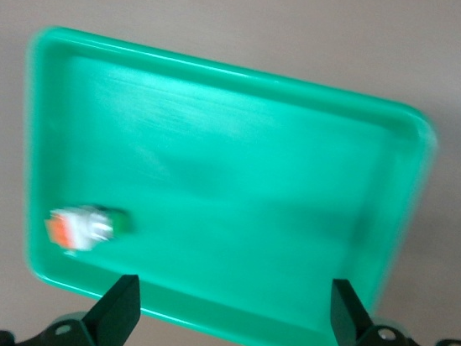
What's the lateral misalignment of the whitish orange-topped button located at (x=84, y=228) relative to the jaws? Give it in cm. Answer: Close to 15.1 centimetres to the left.
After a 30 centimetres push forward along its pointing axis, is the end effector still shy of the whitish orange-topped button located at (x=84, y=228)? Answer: no
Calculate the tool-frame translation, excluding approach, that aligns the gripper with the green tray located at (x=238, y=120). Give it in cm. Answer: Go 0.6 centimetres to the left and 9.8 centimetres up.
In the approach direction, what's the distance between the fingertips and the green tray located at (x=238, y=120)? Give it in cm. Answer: About 13.0 centimetres.
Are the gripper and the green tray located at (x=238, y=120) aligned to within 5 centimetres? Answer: no
